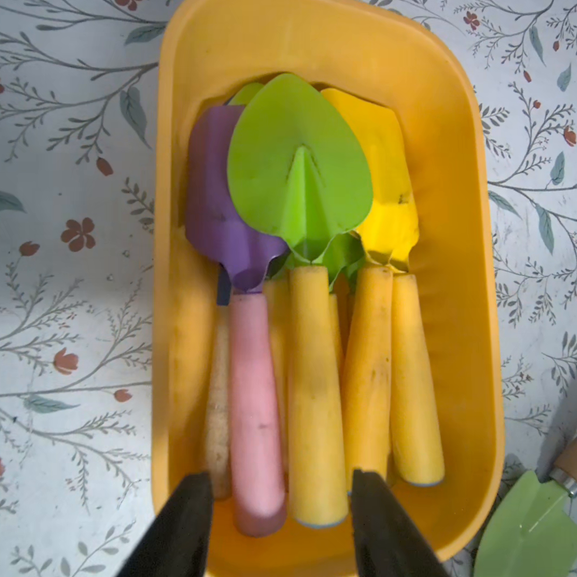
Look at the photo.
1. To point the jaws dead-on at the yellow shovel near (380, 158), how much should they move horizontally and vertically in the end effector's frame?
Right 5.7 cm and up 5.7 cm
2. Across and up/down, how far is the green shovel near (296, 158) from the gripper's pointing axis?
Right 1.0 cm and up 6.1 cm
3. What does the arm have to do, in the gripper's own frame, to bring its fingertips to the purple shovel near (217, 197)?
Left 2.7 cm, up 4.5 cm and forward 11.0 cm
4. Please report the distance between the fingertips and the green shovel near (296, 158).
13.1 cm
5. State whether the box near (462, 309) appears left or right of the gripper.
Right
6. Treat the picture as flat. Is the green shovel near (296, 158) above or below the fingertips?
Above
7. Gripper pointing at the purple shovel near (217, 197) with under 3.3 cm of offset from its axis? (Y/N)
N
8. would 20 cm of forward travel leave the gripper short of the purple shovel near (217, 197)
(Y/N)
N
